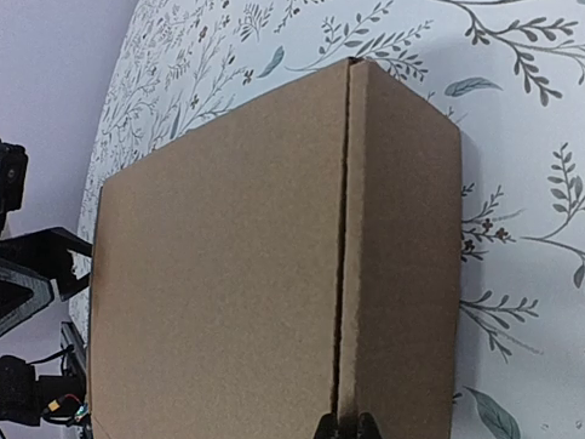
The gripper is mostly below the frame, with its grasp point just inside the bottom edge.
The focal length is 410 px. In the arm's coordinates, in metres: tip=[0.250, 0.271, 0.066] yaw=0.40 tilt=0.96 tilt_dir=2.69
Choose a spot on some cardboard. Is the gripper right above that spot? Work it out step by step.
Cardboard: pixel (276, 261)
Going straight down, the gripper lands at: (409, 410)
Error right in the image ≈ -0.024 m
Error up in the image ≈ 0.045 m
Image right, in the arm's axes = (cos(yaw), sin(yaw)) = (cos(0.40), sin(0.40)) = (0.921, 0.389)
Image up, in the arm's axes = (-sin(yaw), cos(yaw)) = (-0.389, 0.921)
Move = error right × image right + error up × image up = -0.024 × (0.921, 0.389) + 0.045 × (-0.389, 0.921) = (-0.040, 0.032) m
Target = tip + move = (0.250, 0.271) + (-0.040, 0.032) = (0.210, 0.303) m
Length of the move = √((-0.040)² + 0.032²) = 0.051 m
Lined up (within 0.02 m)? 0.051 ≥ 0.02, so no
